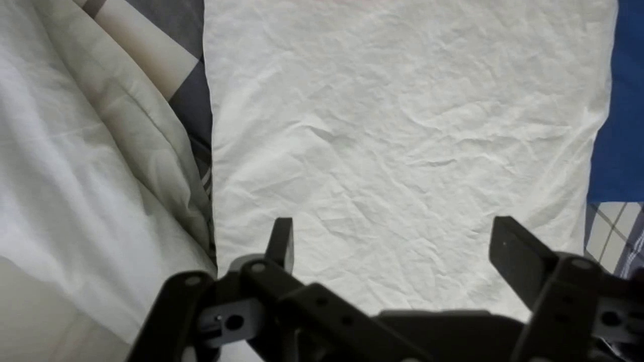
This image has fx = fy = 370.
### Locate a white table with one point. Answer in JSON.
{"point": null}

### Measure how far the point at [94, 41] and the point at [88, 51] are from each other. Use millimetres. Answer in JSON.
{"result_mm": 8}

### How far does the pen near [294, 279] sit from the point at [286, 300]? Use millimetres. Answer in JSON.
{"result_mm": null}

